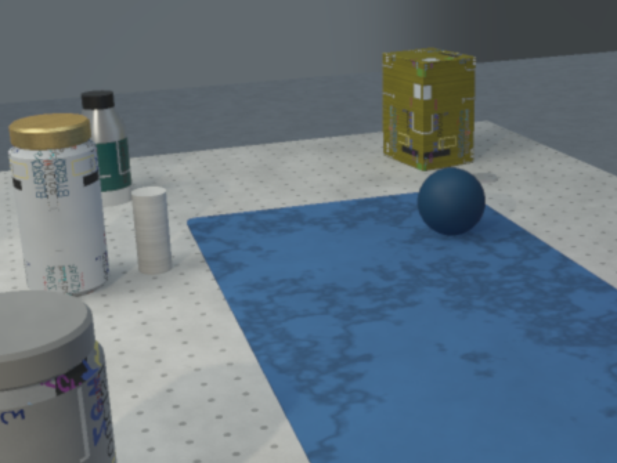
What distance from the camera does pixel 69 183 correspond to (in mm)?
689

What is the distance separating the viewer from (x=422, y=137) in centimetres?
100.1

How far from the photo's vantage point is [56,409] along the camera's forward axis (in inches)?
14.83

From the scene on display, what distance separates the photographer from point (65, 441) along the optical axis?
1.256ft

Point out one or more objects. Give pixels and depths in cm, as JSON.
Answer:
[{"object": "jar", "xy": [58, 203], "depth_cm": 69.1}, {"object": "cylinder", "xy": [151, 230], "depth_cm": 74.7}]

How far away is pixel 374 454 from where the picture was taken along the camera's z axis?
50.1cm

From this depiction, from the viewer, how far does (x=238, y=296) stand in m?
0.71

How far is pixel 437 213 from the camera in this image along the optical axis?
2.585ft

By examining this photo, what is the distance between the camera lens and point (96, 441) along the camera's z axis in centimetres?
39.7
